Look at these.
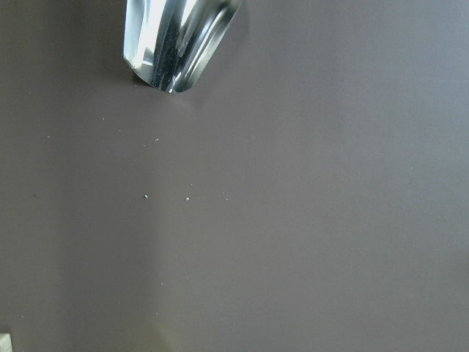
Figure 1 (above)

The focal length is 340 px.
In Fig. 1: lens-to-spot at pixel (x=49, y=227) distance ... 32.7 cm.
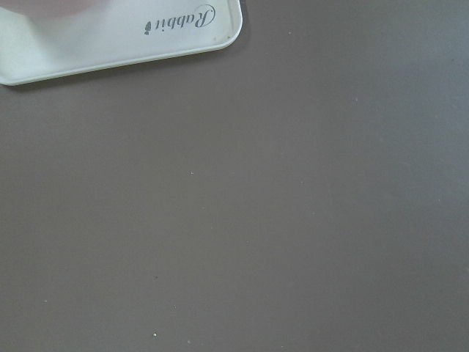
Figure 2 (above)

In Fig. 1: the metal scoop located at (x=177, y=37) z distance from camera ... 29.8 cm.
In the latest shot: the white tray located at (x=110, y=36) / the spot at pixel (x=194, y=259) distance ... 27.8 cm.
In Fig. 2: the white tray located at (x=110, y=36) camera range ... 40.1 cm.
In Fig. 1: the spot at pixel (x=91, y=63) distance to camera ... 31.7 cm.
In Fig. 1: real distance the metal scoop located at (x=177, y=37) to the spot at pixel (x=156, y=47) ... 2.0 cm.
